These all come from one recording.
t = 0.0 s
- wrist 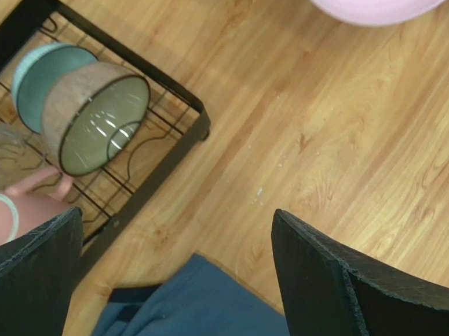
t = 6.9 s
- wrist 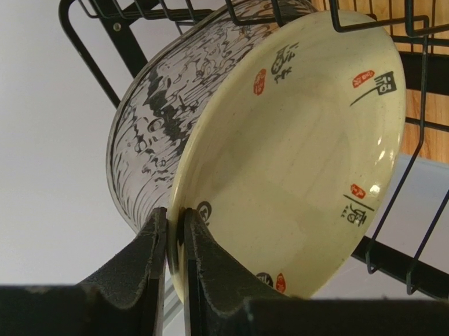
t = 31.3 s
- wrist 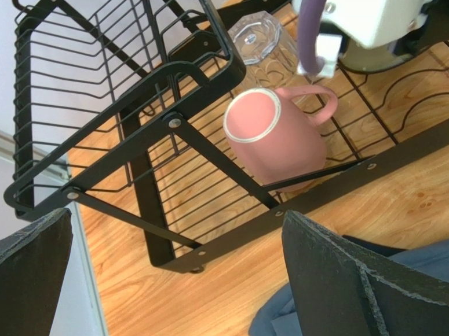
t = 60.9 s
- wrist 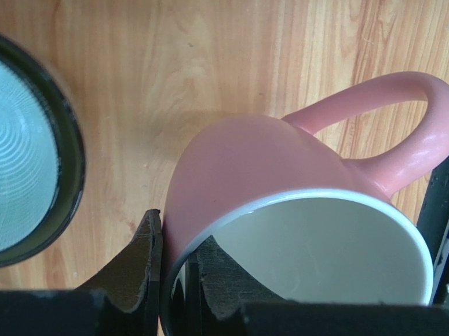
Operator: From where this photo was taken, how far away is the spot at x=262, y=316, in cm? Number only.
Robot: 3.3
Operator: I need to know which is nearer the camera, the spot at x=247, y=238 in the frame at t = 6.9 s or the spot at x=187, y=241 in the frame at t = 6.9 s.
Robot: spot at x=187, y=241 in the frame at t = 6.9 s
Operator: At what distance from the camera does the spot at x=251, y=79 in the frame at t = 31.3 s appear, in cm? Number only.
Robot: 42.6
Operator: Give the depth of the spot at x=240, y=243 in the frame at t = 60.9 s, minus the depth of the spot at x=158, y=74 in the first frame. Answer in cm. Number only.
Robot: -25.1
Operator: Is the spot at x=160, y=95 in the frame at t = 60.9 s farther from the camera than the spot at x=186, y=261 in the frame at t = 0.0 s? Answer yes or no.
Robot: No.
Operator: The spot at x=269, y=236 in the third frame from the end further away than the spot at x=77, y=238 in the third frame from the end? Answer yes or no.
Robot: No.
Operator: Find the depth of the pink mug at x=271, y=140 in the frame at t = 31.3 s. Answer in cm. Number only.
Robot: 34.8
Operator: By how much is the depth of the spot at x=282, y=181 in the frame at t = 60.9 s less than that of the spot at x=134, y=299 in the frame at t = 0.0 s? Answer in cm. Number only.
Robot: 30.6
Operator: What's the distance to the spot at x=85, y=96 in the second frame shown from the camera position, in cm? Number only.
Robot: 38.0
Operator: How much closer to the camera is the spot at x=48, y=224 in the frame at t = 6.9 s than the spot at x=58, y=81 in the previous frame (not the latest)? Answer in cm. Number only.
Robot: 19.6
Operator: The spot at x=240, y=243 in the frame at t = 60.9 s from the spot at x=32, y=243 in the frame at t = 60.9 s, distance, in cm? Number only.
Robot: 10.8
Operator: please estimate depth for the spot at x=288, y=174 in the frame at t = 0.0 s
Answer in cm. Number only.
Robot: 43.7
